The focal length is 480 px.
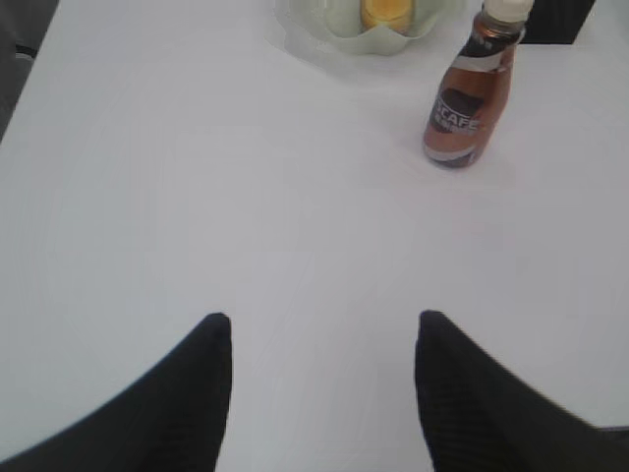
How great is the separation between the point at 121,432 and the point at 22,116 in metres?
0.482

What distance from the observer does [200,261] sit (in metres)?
0.382

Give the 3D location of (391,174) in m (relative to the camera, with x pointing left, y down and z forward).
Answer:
(-0.070, -0.042, 0.439)

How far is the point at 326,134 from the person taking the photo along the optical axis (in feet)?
1.520

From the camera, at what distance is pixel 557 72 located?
527mm

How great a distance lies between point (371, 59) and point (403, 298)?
0.925ft

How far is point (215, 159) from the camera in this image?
0.440m

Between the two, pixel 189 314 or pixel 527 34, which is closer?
pixel 189 314

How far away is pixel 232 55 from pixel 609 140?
1.282 feet

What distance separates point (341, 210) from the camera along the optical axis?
0.414m

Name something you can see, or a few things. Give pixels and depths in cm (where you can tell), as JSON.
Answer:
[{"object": "coffee bottle", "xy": [471, 90], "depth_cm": 37.5}, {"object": "bread", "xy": [385, 11]}]

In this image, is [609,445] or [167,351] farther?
[167,351]

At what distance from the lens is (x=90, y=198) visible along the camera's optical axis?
41.3cm

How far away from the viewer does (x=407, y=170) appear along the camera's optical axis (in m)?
0.442

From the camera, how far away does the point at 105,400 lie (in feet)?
1.069

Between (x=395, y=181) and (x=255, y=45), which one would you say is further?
(x=255, y=45)

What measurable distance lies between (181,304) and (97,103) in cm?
23.8

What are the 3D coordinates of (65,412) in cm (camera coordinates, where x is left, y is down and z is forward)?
(16.4, 12.6, 32.1)
